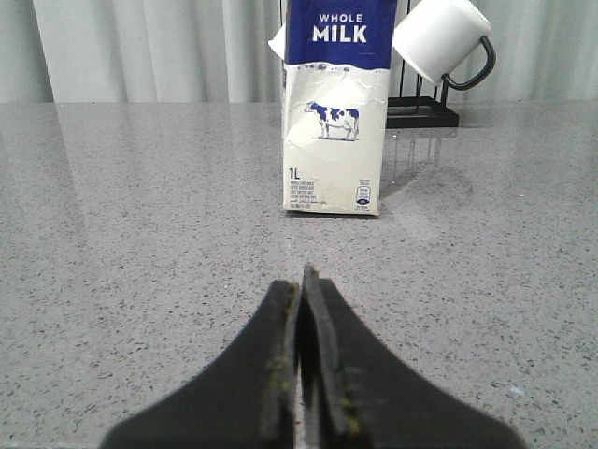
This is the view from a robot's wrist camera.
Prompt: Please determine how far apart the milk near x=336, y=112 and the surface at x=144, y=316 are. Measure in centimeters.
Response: About 18.0 cm

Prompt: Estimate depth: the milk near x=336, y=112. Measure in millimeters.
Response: About 319 mm

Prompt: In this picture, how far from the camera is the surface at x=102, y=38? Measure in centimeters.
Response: About 70.4 cm

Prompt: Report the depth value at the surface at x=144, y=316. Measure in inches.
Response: About 9.7 in

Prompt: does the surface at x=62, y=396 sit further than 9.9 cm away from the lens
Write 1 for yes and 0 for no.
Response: 1

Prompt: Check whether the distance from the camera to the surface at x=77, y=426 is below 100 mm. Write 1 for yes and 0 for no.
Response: 0

